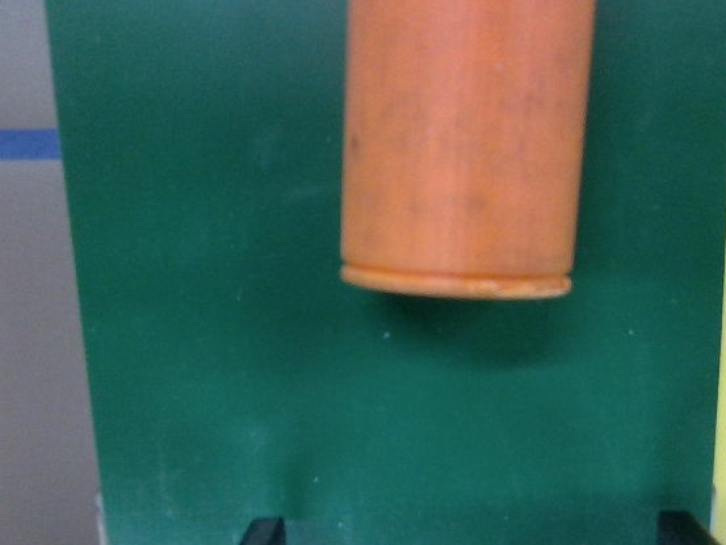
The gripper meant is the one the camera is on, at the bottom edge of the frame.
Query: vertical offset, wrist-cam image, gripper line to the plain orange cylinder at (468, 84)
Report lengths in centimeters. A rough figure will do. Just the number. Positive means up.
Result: 10
